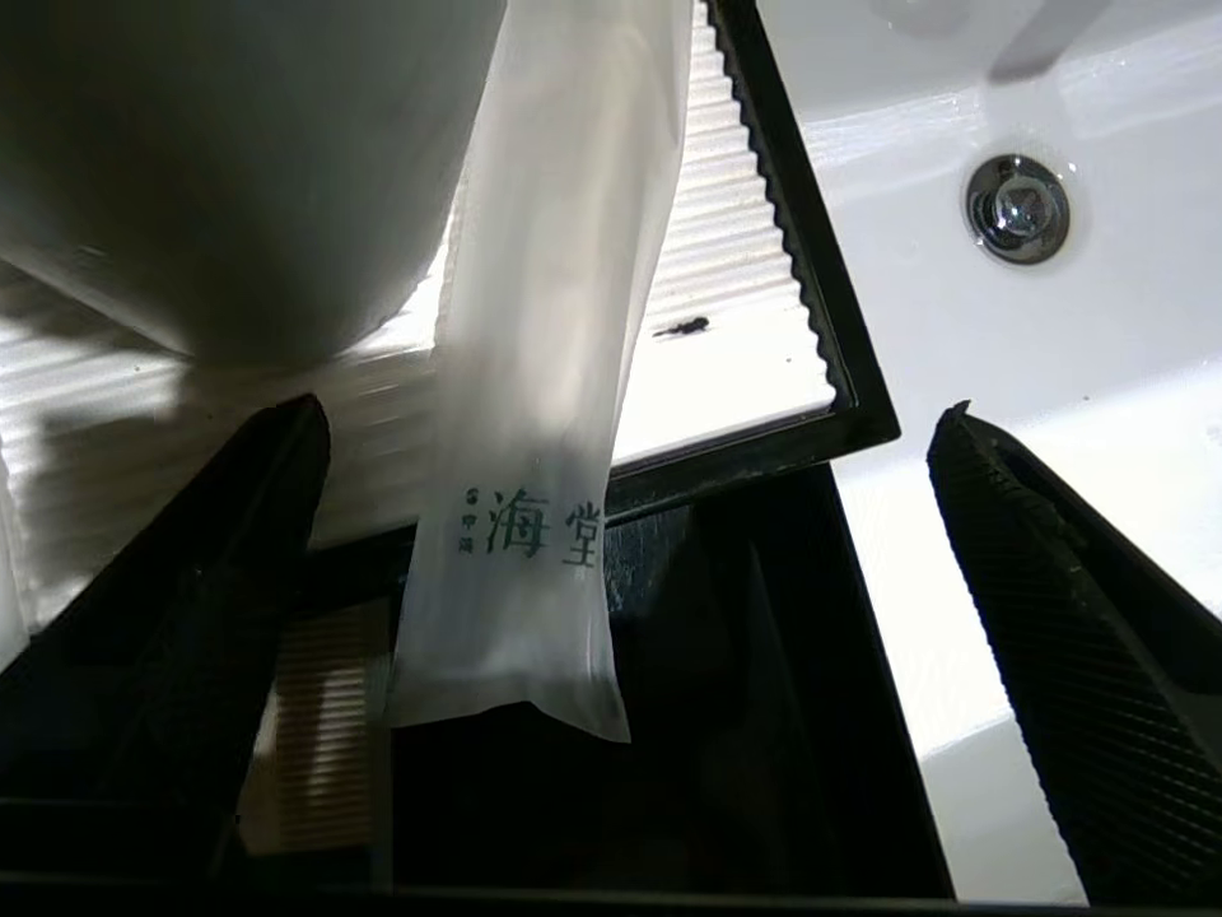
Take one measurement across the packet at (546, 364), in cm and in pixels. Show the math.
Physical size ≈ 3.0 cm
Edges: (434, 354), (628, 372)
Size in the image = √((628 − 434)² + (372 − 354)²) = 195 px
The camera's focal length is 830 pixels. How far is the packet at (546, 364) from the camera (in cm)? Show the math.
Distance = focal length × physical size ÷ size in the image = 830 × 3.0 ÷ 195 = 12.8 cm
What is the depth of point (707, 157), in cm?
14.8
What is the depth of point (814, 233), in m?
0.147
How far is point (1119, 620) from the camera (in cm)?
8.0
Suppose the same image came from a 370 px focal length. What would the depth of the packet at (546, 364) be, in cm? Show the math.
Distance = focal length × physical size ÷ size in the image = 370 × 3.0 ÷ 195 = 5.7 cm
